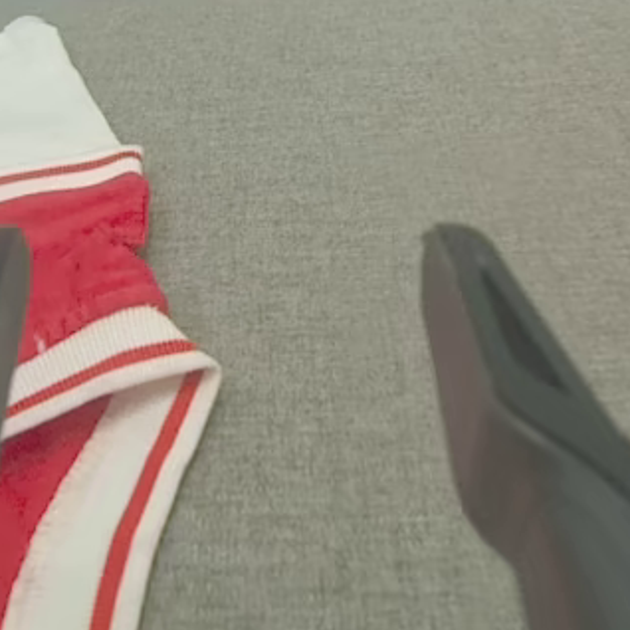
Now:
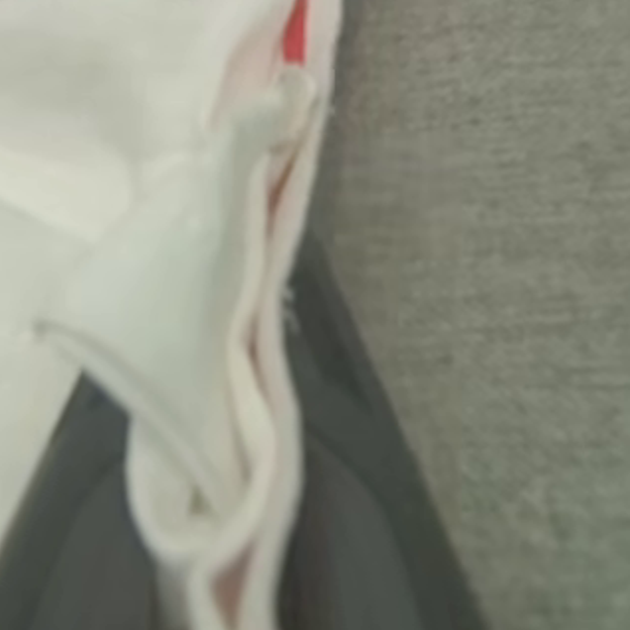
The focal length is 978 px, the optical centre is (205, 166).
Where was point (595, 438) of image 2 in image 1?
out of view
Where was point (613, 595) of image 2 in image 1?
out of view
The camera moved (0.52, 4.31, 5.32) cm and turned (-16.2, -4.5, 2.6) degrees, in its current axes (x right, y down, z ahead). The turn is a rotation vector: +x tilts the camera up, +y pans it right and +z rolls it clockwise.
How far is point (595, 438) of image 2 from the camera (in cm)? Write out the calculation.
Match in image 1: out of view, so can't triangulate
Estimated depth ≈ 8.4 cm
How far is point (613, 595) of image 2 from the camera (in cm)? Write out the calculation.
Match in image 1: out of view, so can't triangulate
Estimated depth ≈ 7.8 cm
